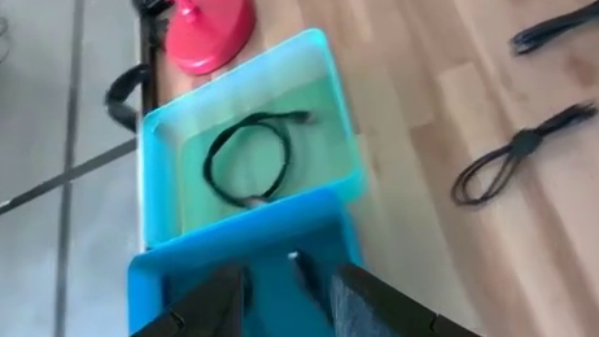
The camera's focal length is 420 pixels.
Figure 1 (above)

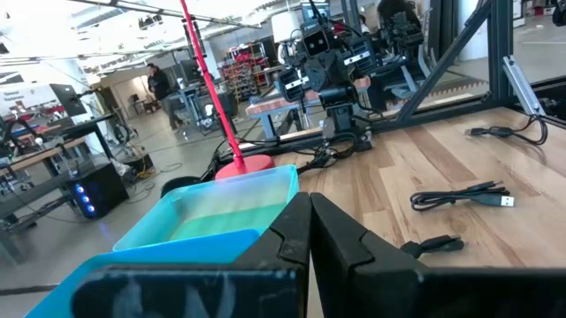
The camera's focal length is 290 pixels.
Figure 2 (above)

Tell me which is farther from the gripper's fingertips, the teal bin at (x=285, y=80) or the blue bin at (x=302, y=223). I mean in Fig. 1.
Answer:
The teal bin.
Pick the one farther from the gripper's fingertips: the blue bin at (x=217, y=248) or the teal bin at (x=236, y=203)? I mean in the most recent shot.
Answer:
The teal bin.
